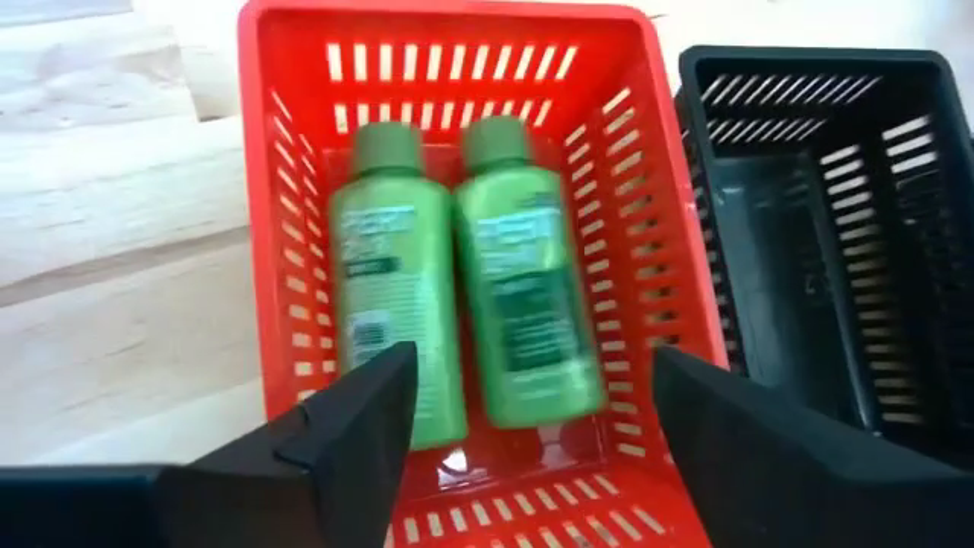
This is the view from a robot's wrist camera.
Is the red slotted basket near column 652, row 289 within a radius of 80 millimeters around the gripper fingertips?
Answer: yes
